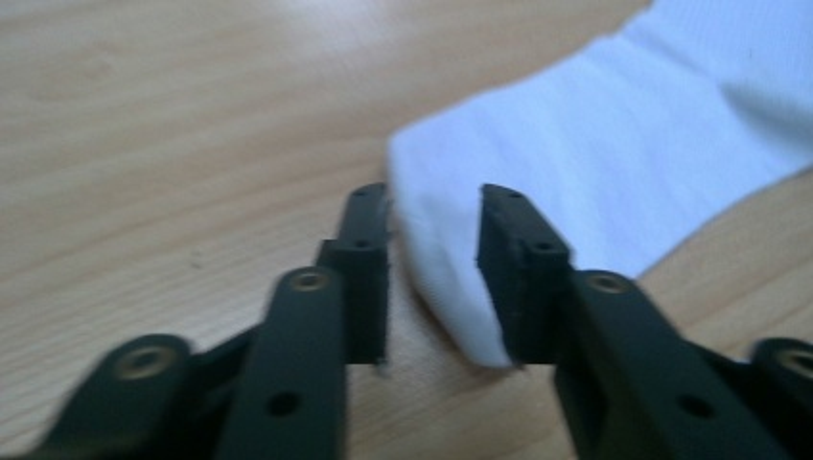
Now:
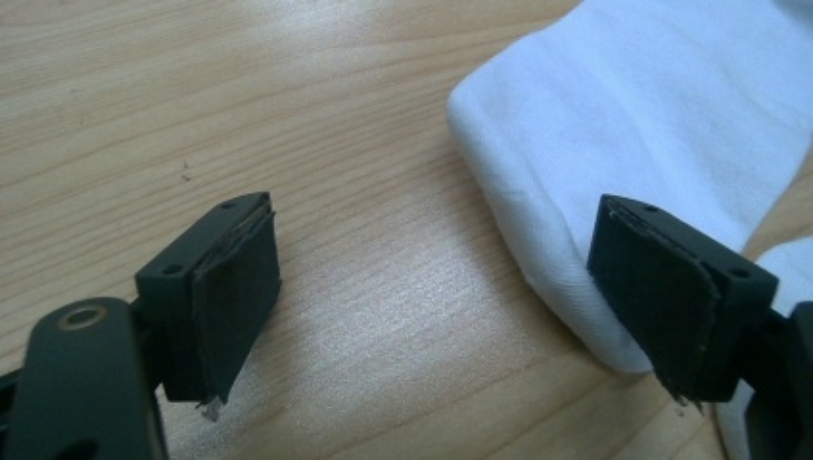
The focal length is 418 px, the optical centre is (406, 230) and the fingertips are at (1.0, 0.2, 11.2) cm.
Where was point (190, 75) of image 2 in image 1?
[203, 161]
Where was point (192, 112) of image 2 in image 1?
[204, 198]
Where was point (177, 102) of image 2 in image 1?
[190, 188]
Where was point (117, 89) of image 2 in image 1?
[137, 171]
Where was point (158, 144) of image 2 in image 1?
[172, 230]
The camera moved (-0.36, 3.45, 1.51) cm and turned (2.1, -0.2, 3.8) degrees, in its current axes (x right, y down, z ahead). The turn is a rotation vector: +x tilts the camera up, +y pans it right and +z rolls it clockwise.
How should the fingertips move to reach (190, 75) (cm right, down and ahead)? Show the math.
In image 1: (203, 161)
Lens distortion: small
With the camera's turn undone = (203, 161) rotated by (-2.1, 0.2, -3.8) degrees = (202, 190)
Shift in y = 190 - 75 = 115 px
Pixels from centre = 190 - 230 = -40 px
Depth = (focal length * move down - pixels from centre * move ahead) / shift = (418 * 3.45 - (-40) * 1.51) / 115 = (1442.1 - (-60.4)) / 115 = 1502.5 / 115 = 13.1 cm
Right of the camera = (x - centre x) * depth / focal length = (190 - 406) * 13.1 / 418 = -6.8 cm
Down from the camera = (y - centre y) * depth / focal length = (75 - 230) * 13.1 / 418 = -4.9 cm
From the fingertips = (right, down, depth) - fingertips = (-6.8, -4.9, 13.1) - (1.0, 0.2, 11.2) = (-7.8, -5.1, 1.9) cm
Between the fingers? no
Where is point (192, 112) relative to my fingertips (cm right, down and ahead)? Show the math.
In image 1: (204, 198)
Lens distortion: small
With the camera's turn undone = (204, 198) rotated by (-2.1, 0.2, -3.8) degrees = (205, 227)
Shift in y = 227 - 112 = 115 px
Pixels from centre = 227 - 230 = -3 px
Depth = (focal length * move down - pixels from centre * move ahead) / shift = (418 * 3.45 - (-3) * 1.51) / 115 = (1442.1 - (-4.53)) / 115 = 1446.63 / 115 = 12.6 cm
Right of the camera = (x - centre x) * depth / focal length = (192 - 406) * 12.6 / 418 = -6.5 cm
Down from the camera = (y - centre y) * depth / focal length = (112 - 230) * 12.6 / 418 = -3.6 cm
From the fingertips = (right, down, depth) - fingertips = (-6.5, -3.6, 12.6) - (1.0, 0.2, 11.2) = (-7.5, -3.8, 1.4) cm
Between the fingers? no
